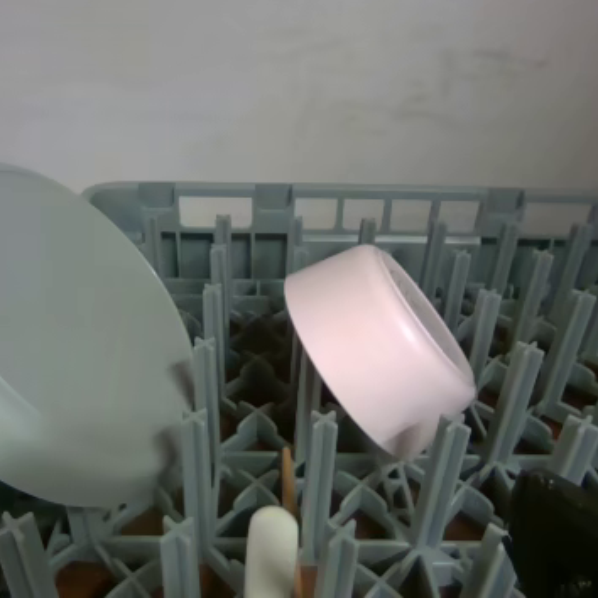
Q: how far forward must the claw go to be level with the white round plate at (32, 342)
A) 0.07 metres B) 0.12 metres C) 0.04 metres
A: B
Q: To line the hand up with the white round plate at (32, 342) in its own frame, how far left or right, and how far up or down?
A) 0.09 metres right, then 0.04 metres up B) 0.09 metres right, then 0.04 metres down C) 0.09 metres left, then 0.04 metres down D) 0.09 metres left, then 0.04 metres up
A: C
